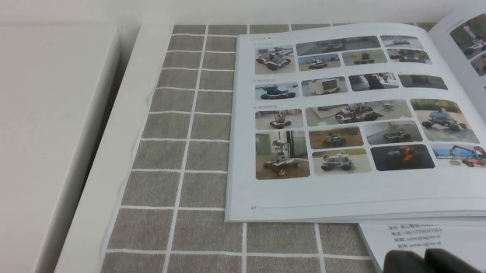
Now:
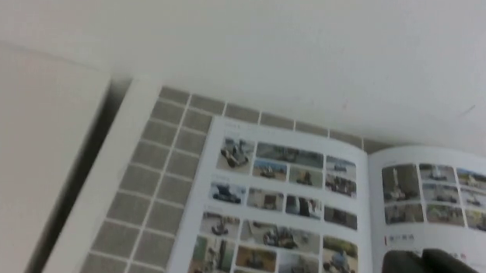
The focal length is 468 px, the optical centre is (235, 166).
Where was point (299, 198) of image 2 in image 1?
[365, 75]
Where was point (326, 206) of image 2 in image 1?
[400, 75]
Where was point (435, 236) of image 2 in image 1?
out of view
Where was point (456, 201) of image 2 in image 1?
out of view
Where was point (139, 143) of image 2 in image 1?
[162, 71]
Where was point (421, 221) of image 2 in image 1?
out of view
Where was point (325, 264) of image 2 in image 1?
[424, 123]
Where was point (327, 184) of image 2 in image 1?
[393, 57]
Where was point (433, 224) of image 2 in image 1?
out of view
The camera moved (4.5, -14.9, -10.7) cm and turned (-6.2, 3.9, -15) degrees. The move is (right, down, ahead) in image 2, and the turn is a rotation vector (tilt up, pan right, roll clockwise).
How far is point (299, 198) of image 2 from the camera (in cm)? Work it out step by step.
Same point in image 1: (365, 75)
Lens distortion: small
Corrected for the turn = (365, 75) rotated by (6.2, -3.9, 15) degrees = (360, 57)
Parallax in y = 57 − 198 = -141 px
Pixels from centre = 57 − 166 = -109 px
Depth = (focal length × move down − pixels from centre × move ahead) / parallax = (468 × (-14.9) − (-109) × (-10.7)) / (-141) = (-6973.2 − 1166.3) / (-141) = -8139.5 / (-141) = 57.7 cm
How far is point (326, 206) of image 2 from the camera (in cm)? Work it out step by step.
Same point in image 1: (400, 75)
Lens distortion: small
Corrected for the turn = (400, 75) rotated by (6.2, -3.9, 15) degrees = (393, 67)
Parallax in y = 67 − 206 = -139 px
Pixels from centre = 67 − 166 = -99 px
Depth = (focal length × move down − pixels from centre × move ahead) / parallax = (468 × (-14.9) − (-99) × (-10.7)) / (-139) = (-6973.2 − 1059.3) / (-139) = -8032.5 / (-139) = 57.8 cm
